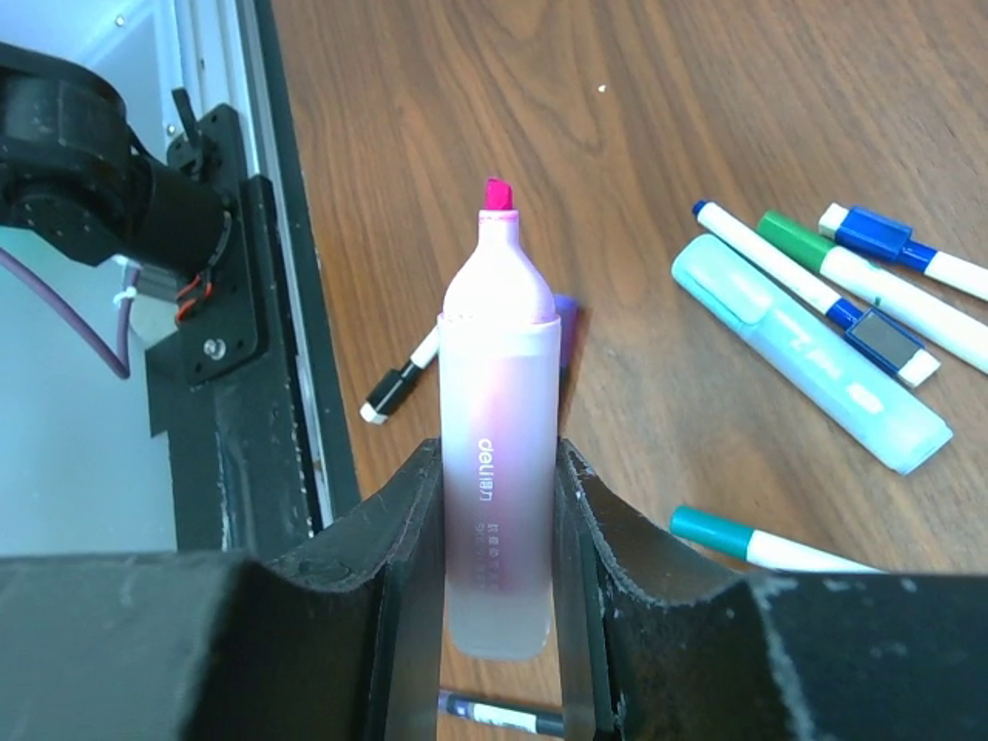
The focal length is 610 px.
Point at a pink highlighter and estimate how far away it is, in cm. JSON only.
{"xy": [499, 323], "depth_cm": 11.2}
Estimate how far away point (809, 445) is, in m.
0.231
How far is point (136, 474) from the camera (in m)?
0.417
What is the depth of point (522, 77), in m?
0.326
